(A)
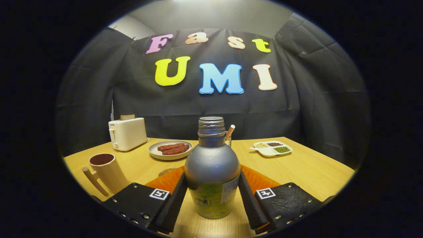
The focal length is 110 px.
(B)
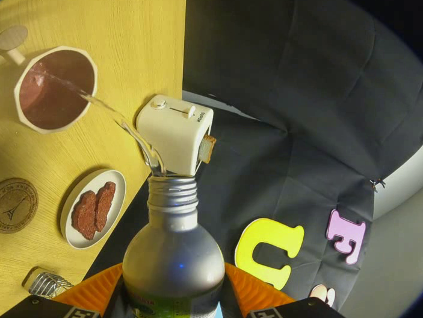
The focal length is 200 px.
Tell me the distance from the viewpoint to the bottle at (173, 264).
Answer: 84 mm
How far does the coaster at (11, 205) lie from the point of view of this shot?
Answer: 145 mm
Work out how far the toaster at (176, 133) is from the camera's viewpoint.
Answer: 406 mm
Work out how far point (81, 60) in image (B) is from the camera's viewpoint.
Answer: 116 mm
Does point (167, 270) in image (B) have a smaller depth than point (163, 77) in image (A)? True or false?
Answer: true
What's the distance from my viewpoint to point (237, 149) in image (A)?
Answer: 475 mm
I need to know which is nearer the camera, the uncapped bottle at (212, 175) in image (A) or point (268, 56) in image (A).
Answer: the uncapped bottle at (212, 175) in image (A)
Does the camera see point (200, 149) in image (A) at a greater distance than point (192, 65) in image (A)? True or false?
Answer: false
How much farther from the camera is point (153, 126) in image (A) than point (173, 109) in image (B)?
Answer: 355 mm
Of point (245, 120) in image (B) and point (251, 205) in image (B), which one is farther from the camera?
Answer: point (245, 120) in image (B)
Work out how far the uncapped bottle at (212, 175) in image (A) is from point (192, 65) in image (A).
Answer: 919 mm
